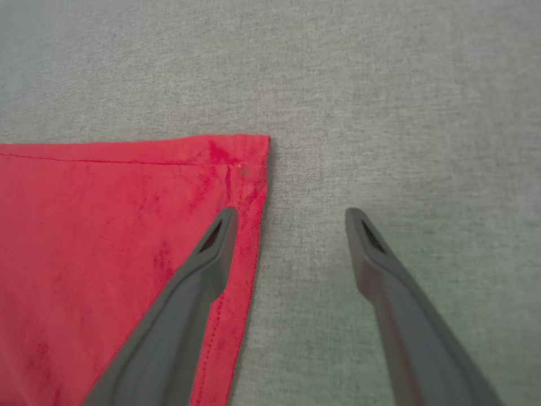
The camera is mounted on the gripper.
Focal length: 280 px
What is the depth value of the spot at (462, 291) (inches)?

4.2 inches

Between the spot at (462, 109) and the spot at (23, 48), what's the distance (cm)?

34.7 centimeters

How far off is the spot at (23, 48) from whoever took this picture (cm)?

24.5 centimeters

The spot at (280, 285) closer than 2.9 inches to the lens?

no

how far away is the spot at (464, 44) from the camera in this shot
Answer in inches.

5.1 inches

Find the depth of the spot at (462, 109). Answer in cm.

12.2 centimeters

